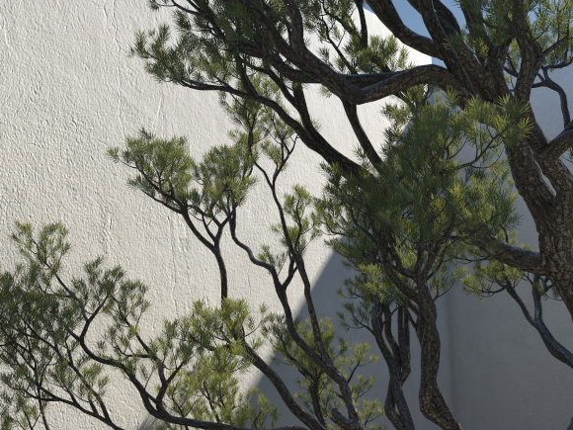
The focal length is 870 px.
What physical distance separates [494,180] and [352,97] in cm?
133

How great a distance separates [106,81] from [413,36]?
1.40 meters

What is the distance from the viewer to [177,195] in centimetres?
277

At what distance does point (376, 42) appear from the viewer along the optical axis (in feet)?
9.43

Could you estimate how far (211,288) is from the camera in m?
3.83

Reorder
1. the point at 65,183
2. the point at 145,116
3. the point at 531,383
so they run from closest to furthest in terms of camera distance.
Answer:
the point at 65,183 < the point at 145,116 < the point at 531,383

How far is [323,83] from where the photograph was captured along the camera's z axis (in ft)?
7.20

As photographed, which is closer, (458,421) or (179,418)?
(179,418)

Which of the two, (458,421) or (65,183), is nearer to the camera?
(65,183)

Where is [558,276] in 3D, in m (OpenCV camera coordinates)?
(0.83, 0.18, 2.62)

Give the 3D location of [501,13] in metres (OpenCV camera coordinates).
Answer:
(0.48, -0.45, 1.96)

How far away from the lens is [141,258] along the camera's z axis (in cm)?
349

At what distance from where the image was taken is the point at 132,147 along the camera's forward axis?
255cm

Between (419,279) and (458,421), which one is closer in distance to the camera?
(419,279)

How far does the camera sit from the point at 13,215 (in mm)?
3010

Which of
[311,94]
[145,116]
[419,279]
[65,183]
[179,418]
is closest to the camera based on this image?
[419,279]

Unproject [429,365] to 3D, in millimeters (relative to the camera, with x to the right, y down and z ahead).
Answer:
(389, 408, 2339)

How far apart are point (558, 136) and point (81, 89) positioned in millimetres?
1924

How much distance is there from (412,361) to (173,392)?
8.21 feet

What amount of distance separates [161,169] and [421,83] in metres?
0.76

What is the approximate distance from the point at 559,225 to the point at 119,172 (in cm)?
173

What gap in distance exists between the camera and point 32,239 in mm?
2780

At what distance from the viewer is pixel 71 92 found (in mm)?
3303
